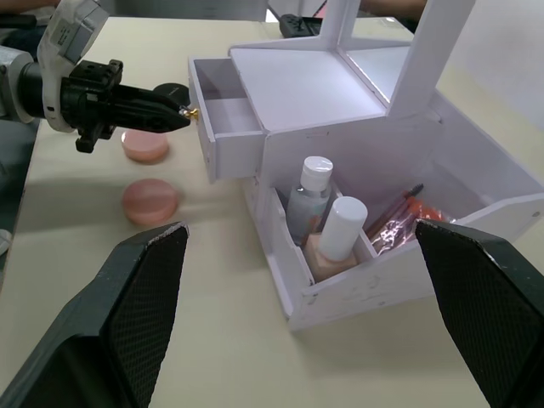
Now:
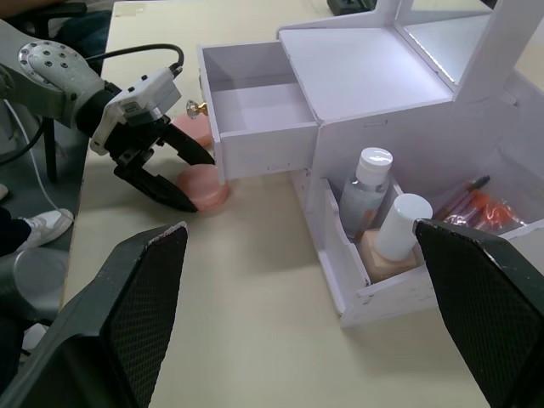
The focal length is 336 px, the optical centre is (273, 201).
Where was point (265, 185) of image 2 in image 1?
[217, 196]
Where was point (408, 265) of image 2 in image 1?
[348, 265]
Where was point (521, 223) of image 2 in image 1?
hidden
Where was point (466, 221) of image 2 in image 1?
[403, 226]
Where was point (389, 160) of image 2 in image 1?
[330, 167]
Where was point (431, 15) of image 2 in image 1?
[369, 43]
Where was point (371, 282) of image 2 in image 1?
[314, 282]
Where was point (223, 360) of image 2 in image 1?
[170, 369]
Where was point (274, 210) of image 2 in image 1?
[226, 219]
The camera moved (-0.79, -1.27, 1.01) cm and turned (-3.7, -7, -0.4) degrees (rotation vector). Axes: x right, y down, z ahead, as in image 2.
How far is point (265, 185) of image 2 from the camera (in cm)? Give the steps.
Match in image 1: (217, 196)
Lens distortion: small
With the camera's turn undone = (217, 196) rotated by (3.7, 7, 0.4) degrees = (259, 174)
Parallax in y = 174 − 185 = -11 px
Pixels from centre = 174 − 201 = -27 px
Depth = (focal length × move down − pixels from centre × move ahead) / parallax = (336 × (-1.27) − (-27) × 1.01) / (-11) = (-426.72 − (-27.27)) / (-11) = -399.45 / (-11) = 36.3 cm
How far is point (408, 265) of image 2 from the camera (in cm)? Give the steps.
Match in image 1: (348, 265)
Lens distortion: small
With the camera's turn undone = (348, 265) rotated by (3.7, 7, 0.4) degrees = (391, 245)
Parallax in y = 245 − 265 = -20 px
Pixels from centre = 245 − 201 = 44 px
Depth = (focal length × move down − pixels from centre × move ahead) / parallax = (336 × (-1.27) − 44 × 1.01) / (-20) = (-426.72 − 44.44) / (-20) = -471.16 / (-20) = 23.6 cm
